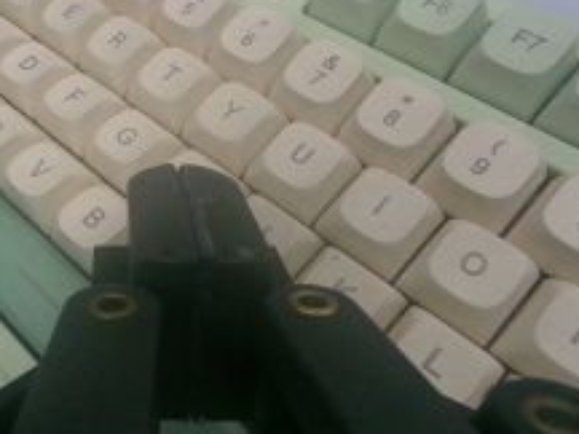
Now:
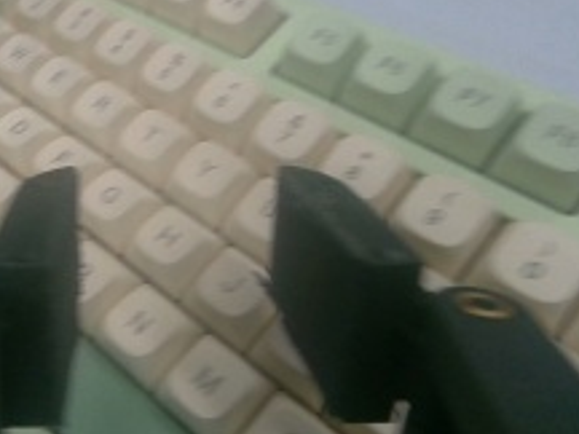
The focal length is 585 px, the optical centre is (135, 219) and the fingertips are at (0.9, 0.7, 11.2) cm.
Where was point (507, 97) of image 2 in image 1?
[567, 40]
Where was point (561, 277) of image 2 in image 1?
out of view
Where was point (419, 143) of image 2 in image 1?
[462, 89]
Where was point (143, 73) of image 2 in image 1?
[163, 9]
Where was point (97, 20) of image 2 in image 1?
out of view
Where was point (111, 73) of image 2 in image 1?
[128, 8]
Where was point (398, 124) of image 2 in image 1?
[441, 68]
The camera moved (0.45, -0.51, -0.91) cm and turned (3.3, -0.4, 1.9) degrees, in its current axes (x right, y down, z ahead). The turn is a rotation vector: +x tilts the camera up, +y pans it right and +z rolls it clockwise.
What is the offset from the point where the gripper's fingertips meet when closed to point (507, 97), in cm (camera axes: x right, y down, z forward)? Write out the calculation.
Same point in image 1: (567, 40)
Lens distortion: small
With the camera's turn undone = (567, 40) rotated by (-3.3, 0.4, -1.9) degrees = (561, 61)
Shift in x = 561 - 507 = 54 px
Pixels from centre = 561 - 135 = 426 px
Depth = (focal length × move right - pixels from centre × move ahead) / shift = (585 × 0.45 - 426 × (-0.91)) / 54 = (263.25 - (-387.66)) / 54 = 650.91 / 54 = 12.1 cm
Right of the camera = (x - centre x) × depth / focal length = (507 - 135) × 12.1 / 585 = 7.7 cm
Down from the camera = (y - centre y) × depth / focal length = (97 - 219) × 12.1 / 585 = -2.5 cm
From the fingertips = (right, down, depth) - fingertips = (7.7, -2.5, 12.1) - (0.9, 0.7, 11.2) = (6.8, -3.2, 0.9) cm
Between the fingers? no
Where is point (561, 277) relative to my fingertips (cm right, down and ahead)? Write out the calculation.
Same point in image 1: out of view, so can't triangulate
Depth ≈ 10.5 cm
Right of the camera = (x - centre x) × depth / focal length = (561 - 135) × 10.5 / 585 = 7.6 cm
Down from the camera = (y - centre y) × depth / focal length = (277 - 219) × 10.5 / 585 = 1.0 cm
From the fingertips = (right, down, depth) - fingertips = (7.6, 1.0, 10.5) - (0.9, 0.7, 11.2) = (6.7, 0.3, -0.7) cm
Between the fingers? no
